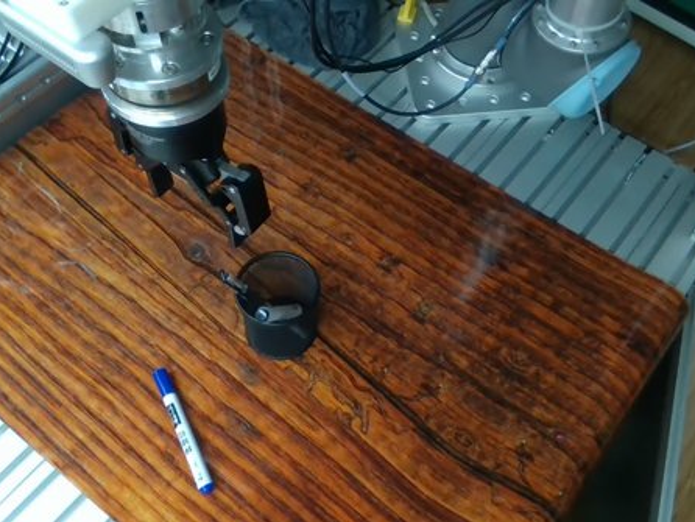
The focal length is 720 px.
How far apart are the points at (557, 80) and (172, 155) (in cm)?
54.4
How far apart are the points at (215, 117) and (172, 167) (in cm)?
8.3
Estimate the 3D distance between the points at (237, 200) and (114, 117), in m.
0.131
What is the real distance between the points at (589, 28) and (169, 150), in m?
0.529
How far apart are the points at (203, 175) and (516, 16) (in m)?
0.528
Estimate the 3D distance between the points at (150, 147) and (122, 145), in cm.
10.9
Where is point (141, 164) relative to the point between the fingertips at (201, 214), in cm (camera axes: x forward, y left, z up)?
-2.9, 4.7, 4.0
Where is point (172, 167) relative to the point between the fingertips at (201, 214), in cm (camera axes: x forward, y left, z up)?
-6.2, 1.2, 3.2
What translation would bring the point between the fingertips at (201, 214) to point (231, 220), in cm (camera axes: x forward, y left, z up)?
-6.3, -3.6, -1.1
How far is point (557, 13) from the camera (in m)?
0.809
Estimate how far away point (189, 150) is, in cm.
52.0
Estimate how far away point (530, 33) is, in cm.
87.1
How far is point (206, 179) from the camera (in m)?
0.559
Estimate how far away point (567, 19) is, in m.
0.803
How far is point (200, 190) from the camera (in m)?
0.565
